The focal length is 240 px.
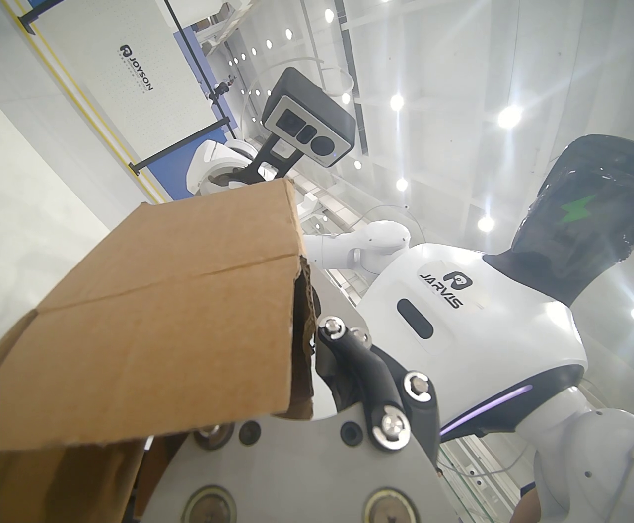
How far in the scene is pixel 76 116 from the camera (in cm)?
176.4

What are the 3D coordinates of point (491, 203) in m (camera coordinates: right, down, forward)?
(3.050, -1.012, 4.215)

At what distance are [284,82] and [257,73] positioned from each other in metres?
7.755

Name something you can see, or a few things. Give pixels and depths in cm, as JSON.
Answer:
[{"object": "white wall panel", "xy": [137, 74], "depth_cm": 199.4}]

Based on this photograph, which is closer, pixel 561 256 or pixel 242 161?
pixel 242 161

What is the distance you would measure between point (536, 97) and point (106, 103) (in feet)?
16.740

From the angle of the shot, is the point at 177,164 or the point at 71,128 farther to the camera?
the point at 177,164

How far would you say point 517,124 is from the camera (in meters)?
3.383

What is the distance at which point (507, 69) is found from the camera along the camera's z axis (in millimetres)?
3099

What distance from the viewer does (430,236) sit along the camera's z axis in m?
5.350

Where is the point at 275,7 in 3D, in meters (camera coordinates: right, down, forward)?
(-0.867, -5.479, 4.786)

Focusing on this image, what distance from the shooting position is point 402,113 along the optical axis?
14.466 ft

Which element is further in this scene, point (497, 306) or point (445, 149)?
point (445, 149)

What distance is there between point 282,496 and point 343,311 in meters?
0.063

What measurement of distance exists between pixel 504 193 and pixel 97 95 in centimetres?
556.6

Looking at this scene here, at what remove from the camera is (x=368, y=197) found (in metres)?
6.025

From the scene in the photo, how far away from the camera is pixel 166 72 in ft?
6.780

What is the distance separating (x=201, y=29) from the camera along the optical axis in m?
4.799
